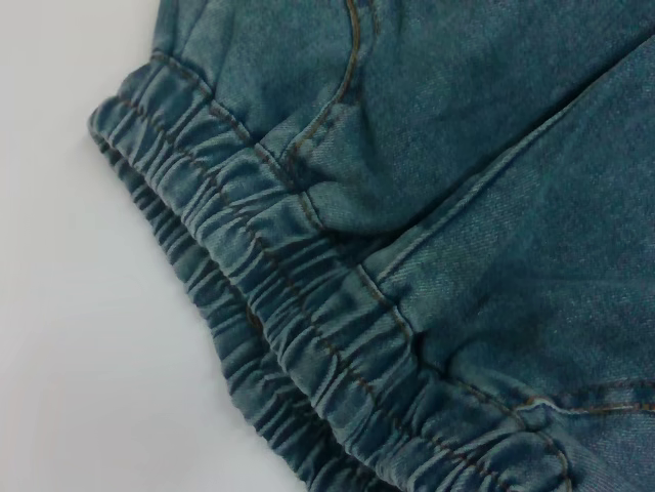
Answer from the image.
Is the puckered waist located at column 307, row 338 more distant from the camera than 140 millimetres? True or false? True.
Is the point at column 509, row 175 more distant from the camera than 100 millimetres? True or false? True.
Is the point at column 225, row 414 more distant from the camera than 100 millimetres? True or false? True.
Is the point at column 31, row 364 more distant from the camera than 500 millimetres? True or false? False.
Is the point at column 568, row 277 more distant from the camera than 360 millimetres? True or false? False.
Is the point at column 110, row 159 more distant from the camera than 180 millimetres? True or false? True.
